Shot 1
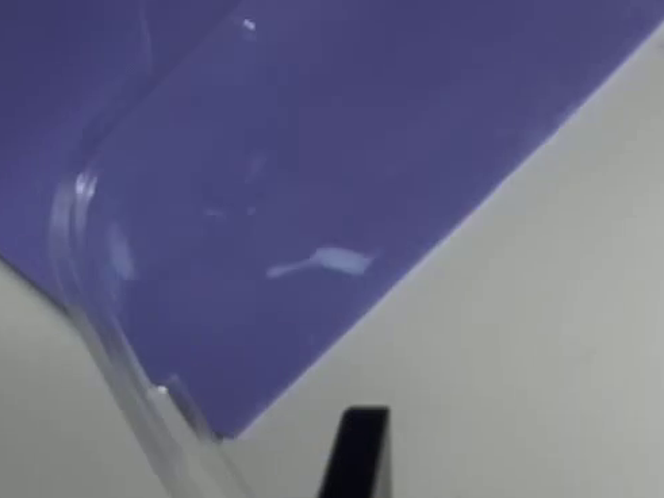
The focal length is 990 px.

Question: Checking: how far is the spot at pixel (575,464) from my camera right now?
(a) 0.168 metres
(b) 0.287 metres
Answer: (b) 0.287 metres

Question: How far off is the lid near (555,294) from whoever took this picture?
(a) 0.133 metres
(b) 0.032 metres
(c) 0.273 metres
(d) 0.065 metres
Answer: (c) 0.273 metres

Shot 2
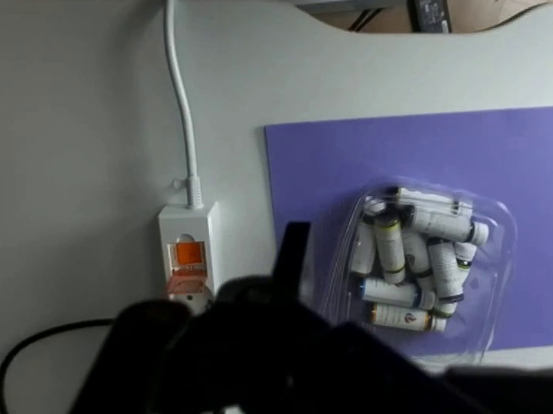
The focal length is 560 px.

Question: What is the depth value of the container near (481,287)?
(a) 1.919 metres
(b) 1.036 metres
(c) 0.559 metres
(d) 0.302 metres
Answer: (c) 0.559 metres

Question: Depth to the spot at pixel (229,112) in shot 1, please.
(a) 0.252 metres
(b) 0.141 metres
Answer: (a) 0.252 metres

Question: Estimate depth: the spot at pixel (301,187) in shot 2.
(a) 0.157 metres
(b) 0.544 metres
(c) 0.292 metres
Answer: (b) 0.544 metres

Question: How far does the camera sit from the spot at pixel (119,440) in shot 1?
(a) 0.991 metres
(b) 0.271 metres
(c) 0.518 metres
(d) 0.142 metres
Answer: (b) 0.271 metres

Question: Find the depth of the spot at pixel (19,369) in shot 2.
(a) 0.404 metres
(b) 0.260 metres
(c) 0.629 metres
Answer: (c) 0.629 metres

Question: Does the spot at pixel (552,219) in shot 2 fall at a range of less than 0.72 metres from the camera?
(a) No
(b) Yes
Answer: (b) Yes

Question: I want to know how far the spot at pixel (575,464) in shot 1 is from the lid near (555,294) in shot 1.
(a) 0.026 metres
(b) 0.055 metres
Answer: (b) 0.055 metres

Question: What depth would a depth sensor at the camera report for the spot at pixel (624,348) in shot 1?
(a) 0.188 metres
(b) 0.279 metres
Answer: (b) 0.279 metres

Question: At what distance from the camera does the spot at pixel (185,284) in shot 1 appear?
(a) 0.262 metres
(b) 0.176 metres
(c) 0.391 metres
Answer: (a) 0.262 metres

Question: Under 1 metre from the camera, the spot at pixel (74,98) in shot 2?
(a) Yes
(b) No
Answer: (a) Yes

